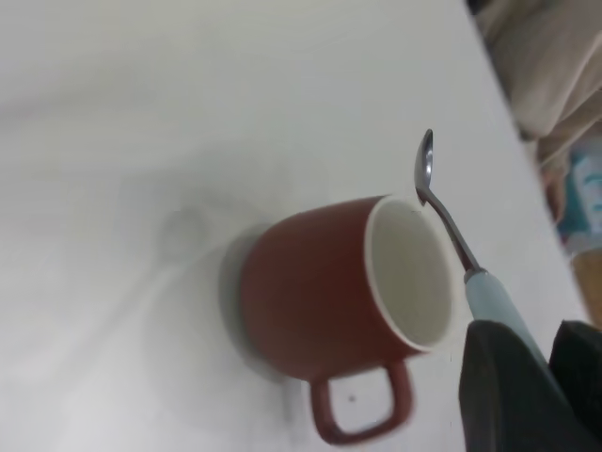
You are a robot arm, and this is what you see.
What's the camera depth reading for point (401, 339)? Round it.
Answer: 25cm
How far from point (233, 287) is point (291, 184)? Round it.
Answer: 9cm
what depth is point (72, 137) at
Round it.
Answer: 26cm
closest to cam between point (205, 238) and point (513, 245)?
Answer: Point (205, 238)
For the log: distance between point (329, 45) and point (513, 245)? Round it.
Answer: 32cm
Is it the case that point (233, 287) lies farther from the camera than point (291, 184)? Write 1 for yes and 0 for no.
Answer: 0
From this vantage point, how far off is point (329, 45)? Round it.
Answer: 44cm
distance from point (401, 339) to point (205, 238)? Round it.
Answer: 11cm
